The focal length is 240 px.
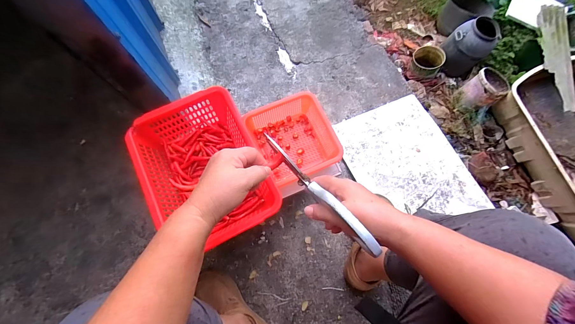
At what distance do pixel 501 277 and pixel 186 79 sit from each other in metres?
0.86

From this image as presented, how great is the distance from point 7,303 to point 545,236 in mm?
1123

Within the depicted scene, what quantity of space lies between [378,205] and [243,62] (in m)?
0.80

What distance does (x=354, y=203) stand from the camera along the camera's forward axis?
0.903 feet

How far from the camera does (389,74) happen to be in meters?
0.91

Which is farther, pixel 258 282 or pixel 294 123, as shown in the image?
pixel 258 282

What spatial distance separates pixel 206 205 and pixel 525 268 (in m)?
0.32

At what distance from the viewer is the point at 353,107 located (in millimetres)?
867

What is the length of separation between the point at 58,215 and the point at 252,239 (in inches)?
21.96

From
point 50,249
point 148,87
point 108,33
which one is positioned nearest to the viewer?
point 108,33

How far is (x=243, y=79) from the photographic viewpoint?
880 millimetres

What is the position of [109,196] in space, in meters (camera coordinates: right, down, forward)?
(-0.550, 0.108, 0.752)

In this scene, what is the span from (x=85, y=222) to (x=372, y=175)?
2.859 feet

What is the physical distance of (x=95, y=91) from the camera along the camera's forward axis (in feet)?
2.70

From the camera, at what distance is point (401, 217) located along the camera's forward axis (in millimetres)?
261

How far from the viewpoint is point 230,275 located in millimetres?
684

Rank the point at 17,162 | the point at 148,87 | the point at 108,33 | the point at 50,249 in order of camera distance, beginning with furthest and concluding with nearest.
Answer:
the point at 17,162, the point at 50,249, the point at 148,87, the point at 108,33

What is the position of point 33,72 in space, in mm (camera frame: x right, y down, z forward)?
(-909, -318, 871)

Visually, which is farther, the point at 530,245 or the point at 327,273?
the point at 327,273

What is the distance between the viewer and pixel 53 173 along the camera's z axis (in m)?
0.76

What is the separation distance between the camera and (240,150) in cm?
31.3

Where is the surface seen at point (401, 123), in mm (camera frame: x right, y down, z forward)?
(391, -130, 833)
